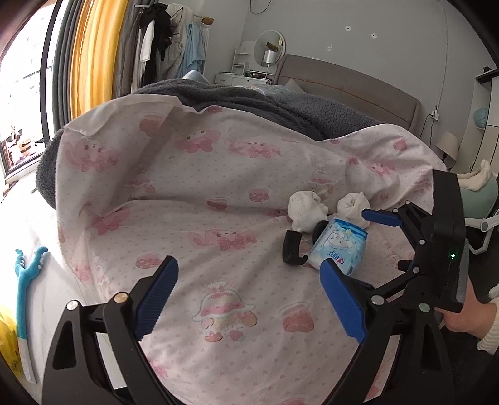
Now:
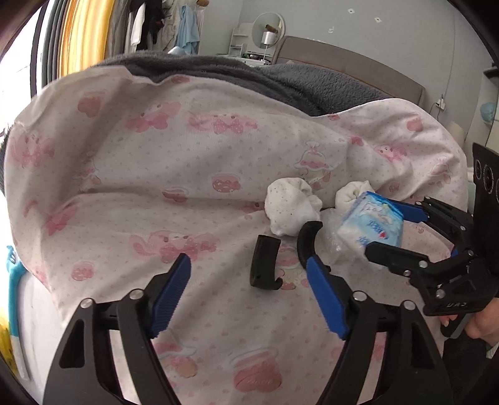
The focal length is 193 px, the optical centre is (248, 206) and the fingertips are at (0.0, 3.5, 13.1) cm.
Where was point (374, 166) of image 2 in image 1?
[367, 180]
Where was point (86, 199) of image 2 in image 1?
[139, 204]
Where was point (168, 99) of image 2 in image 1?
[208, 127]
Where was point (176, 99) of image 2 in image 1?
[215, 127]
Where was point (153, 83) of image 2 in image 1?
[196, 112]
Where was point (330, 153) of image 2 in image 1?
[333, 172]
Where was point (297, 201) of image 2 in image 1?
[311, 207]
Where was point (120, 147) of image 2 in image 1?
[174, 163]
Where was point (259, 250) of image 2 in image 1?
[287, 241]
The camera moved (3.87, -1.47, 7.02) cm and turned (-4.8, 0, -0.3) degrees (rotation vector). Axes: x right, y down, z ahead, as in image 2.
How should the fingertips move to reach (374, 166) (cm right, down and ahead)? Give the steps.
Match in image 1: (367, 180)
Lens distortion: too large to triangulate
Depth ≈ 23.6 cm
Right of the camera ≈ 18.7 cm
Down from the camera ≈ -6.0 cm
From the fingertips = (right, down, depth) − fingertips = (18.7, -6.0, 23.6) − (0.0, 3.5, 13.1) = (18.7, -9.5, 10.5) cm
Between the fingers? no
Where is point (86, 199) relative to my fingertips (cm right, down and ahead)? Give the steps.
Match in image 1: (139, 204)
Lens distortion: too large to triangulate
Depth ≈ 16.4 cm
Right of the camera ≈ -18.8 cm
Down from the camera ≈ -0.8 cm
From the fingertips = (right, down, depth) − fingertips = (-18.8, -0.8, 16.4) − (0.0, 3.5, 13.1) = (-18.8, -4.3, 3.3) cm
Between the fingers? no
